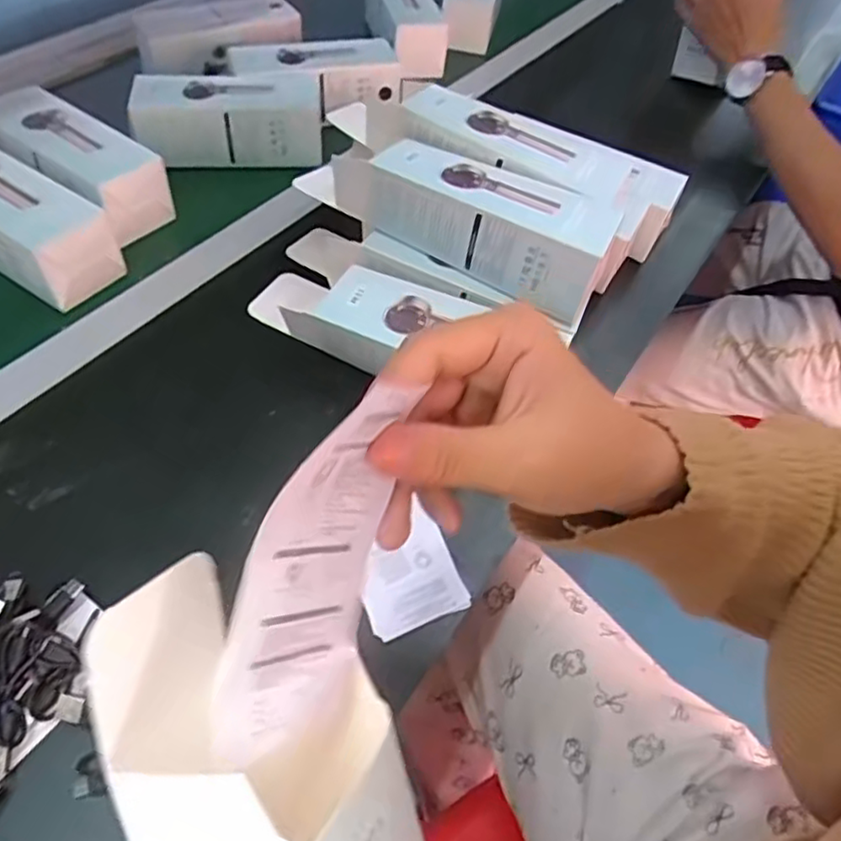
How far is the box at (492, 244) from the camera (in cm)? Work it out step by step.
Opposite edges: (331, 160), (592, 292)
Actual size ~ 20.4 cm
Size in the image = sqrt((592 - 331)**2 + (292 - 160)**2) = 292 px
Focal length ~ 660 px
Depth = focal length * actual size / size in the image = 660 * 20.4 / 292 = 46.1 cm
